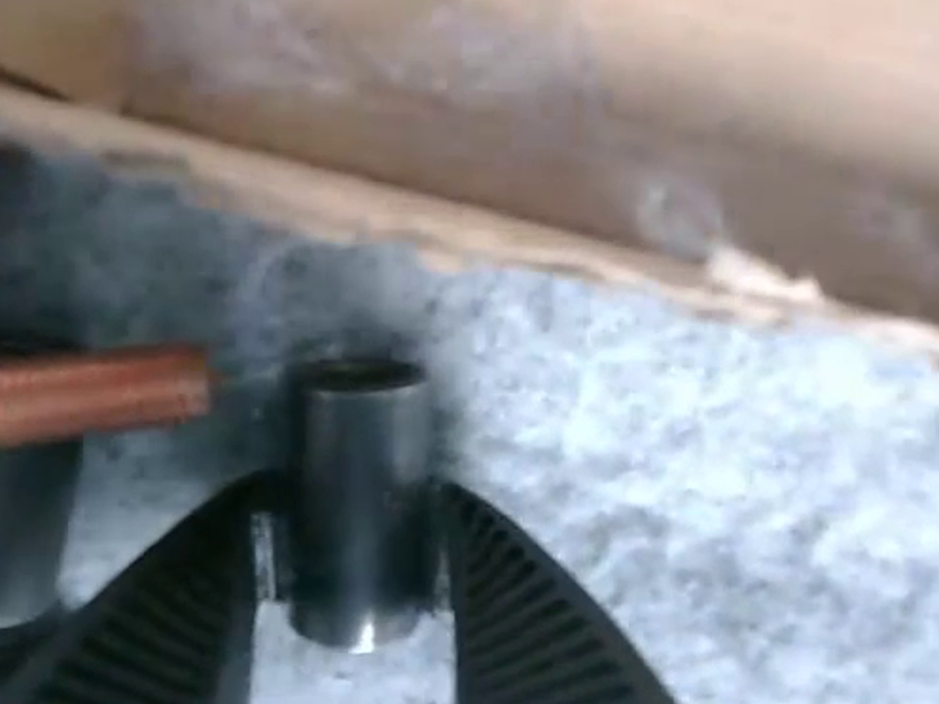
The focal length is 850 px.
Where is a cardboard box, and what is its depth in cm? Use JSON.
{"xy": [523, 69], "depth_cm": 11.2}
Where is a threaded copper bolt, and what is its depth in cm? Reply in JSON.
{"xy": [14, 400], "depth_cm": 9.9}
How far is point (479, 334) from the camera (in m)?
0.12
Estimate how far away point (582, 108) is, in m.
0.11
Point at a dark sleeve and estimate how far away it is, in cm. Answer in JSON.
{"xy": [356, 489], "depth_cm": 10.6}
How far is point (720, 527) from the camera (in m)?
0.12
